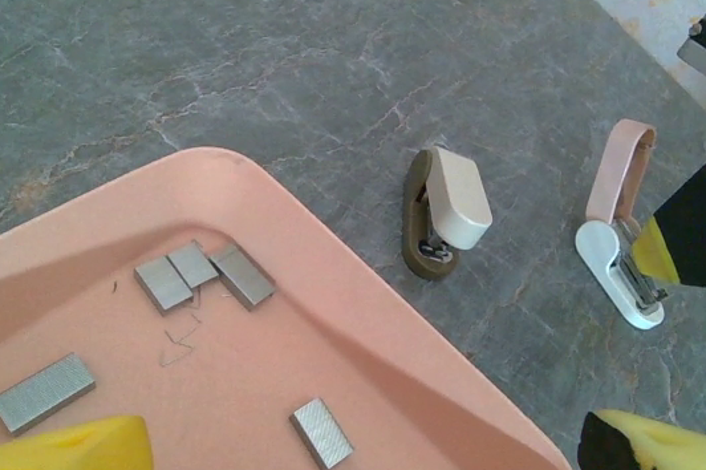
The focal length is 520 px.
How far apart sideways are the gripper tips and the salmon-pink tray at (337, 246), and in what direction? Answer in a sentence.

The left/right gap between the gripper fingers and the salmon-pink tray at (337, 246) measures 0.009m to the left.

The stapler at (621, 227) is how far from the camera? Answer in a sentence.

The z-distance from the camera to the stapler at (621, 227) is 0.297m.

For the stapler at (621, 227), what's the left/right correction for the gripper? Answer in a sentence.

In the left-right direction, the stapler at (621, 227) is displaced from the claw by 0.147m to the right.

